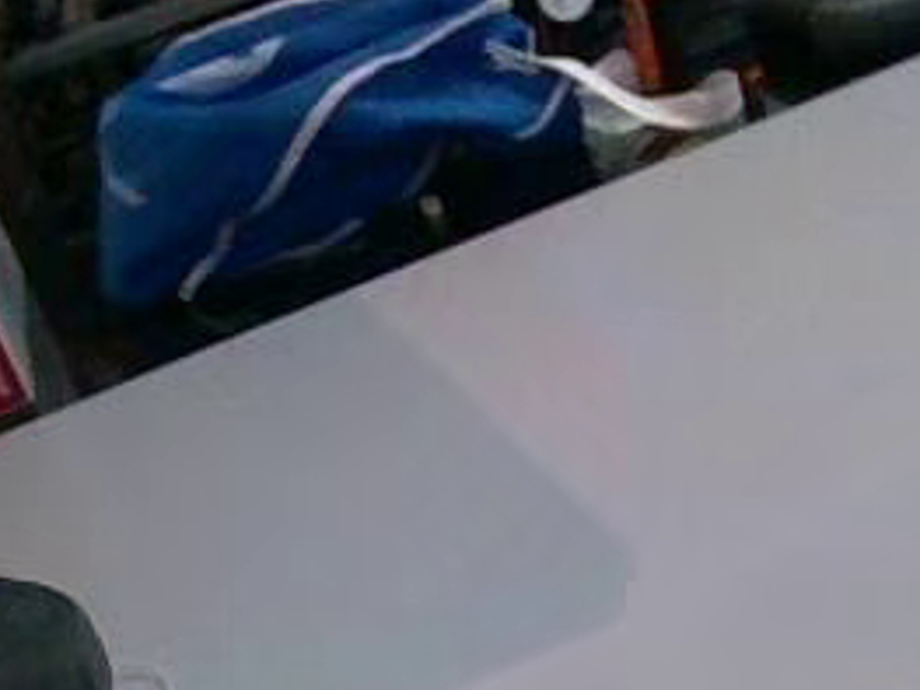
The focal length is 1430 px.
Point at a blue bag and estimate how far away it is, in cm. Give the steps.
Position in the image: (306, 113)
Edges: (102, 198), (529, 42)
Size in the image = √((529 − 102)² + (198 − 42)²) = 455 px
Real size ≈ 27.1 cm
Depth = focal length × real size ÷ size in the image = 1430 × 27.1 ÷ 455 = 85.2 cm
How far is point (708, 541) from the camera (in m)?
0.411
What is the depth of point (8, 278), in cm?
90.5
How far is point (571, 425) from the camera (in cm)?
51.1
